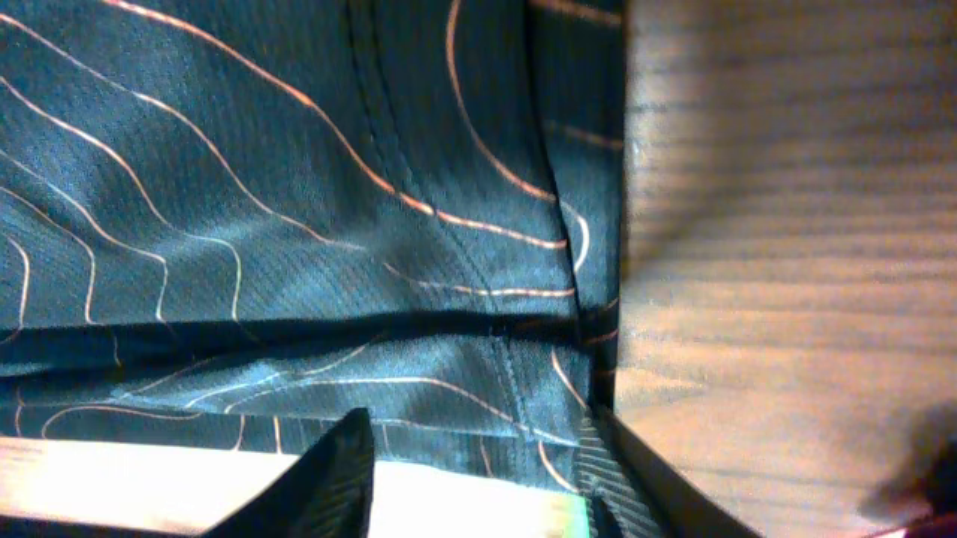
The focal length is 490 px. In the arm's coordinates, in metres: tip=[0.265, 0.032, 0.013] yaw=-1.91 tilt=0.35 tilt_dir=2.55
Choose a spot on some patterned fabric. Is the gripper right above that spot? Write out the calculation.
Patterned fabric: at (310, 177)
Spot straight below the gripper: (480, 371)
Offset right in the picture: about -0.032 m
Offset up in the picture: about 0.041 m
Picture right, in the arm's axes = (cos(yaw), sin(yaw)) = (cos(-1.91), sin(-1.91)) = (-0.333, -0.943)
Picture up, in the arm's axes = (-sin(yaw), cos(yaw)) = (0.943, -0.333)
Move = offset right * picture right + offset up * picture up = -0.032 * (-0.333, -0.943) + 0.041 * (0.943, -0.333) = (0.049, 0.017) m
Goal = tip + move = (0.265, 0.032) + (0.049, 0.017) = (0.314, 0.049) m
Distance to move = sqrt(0.049^2 + 0.017^2) = 0.052 m
Lined up (within 0.02 m)? 0.052 >= 0.02, so no
